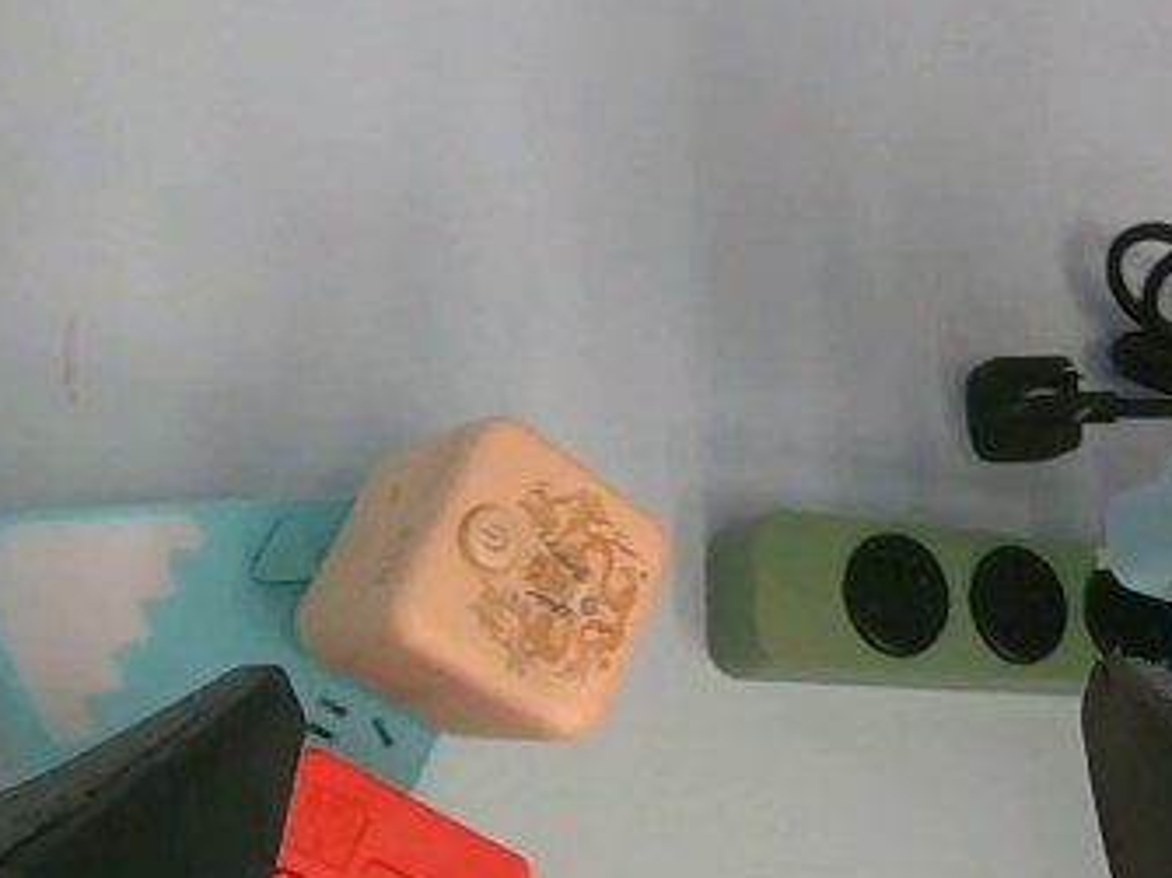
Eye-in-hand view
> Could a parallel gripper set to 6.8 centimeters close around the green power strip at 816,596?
yes
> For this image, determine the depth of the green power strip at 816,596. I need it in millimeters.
397
